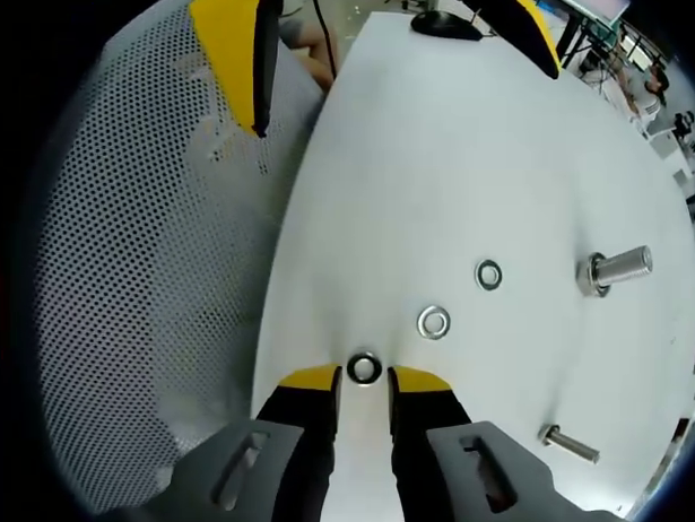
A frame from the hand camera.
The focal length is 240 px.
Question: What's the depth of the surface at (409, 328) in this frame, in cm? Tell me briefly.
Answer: The surface at (409, 328) appears at a camera distance of 12.3cm.

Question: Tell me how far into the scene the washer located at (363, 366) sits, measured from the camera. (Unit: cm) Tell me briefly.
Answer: The washer located at (363, 366) has a depth from the camera of 12.0cm.

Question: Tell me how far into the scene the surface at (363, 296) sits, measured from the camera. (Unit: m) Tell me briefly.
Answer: The range from the camera to the surface at (363, 296) is 0.129m.

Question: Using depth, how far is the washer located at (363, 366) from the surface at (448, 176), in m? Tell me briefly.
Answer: The distance of the washer located at (363, 366) from the surface at (448, 176) is about 0.128m.

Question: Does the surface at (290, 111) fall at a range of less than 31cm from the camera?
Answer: yes

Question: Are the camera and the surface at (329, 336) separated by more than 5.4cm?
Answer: yes

